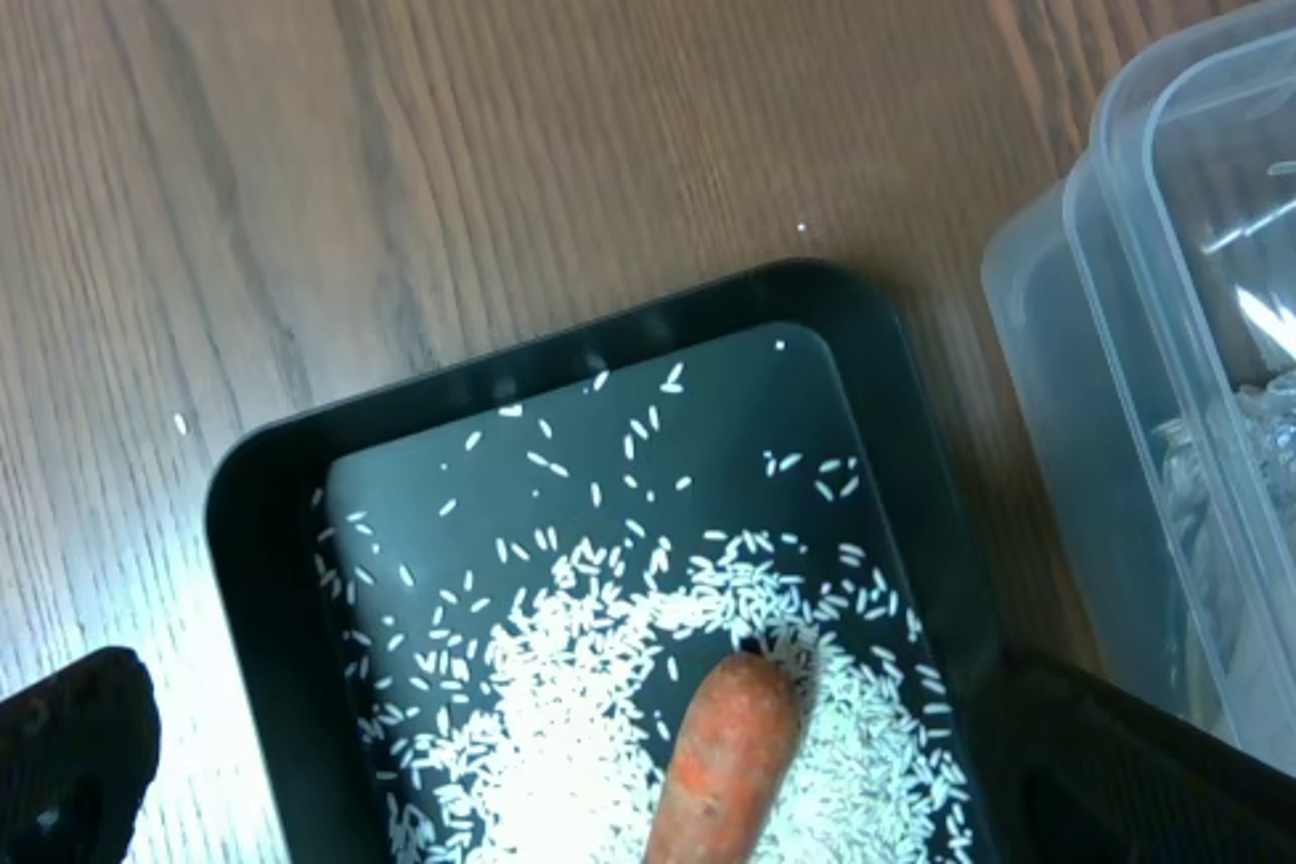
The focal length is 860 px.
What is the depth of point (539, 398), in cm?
25.8
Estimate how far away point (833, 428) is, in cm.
24.6
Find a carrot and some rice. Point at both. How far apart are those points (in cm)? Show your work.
Carrot: pixel (719, 761), depth ≈ 22.1 cm
Rice: pixel (547, 682), depth ≈ 25.3 cm
Offset in the image plane ≈ 4.6 cm
Depth offset = 25.3 - 22.1 = 3.2 cm
Distance = √(offset in the image plane² + depth offset²) = √(4.6² + 3.2²) = 5.6 cm
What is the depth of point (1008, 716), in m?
0.082
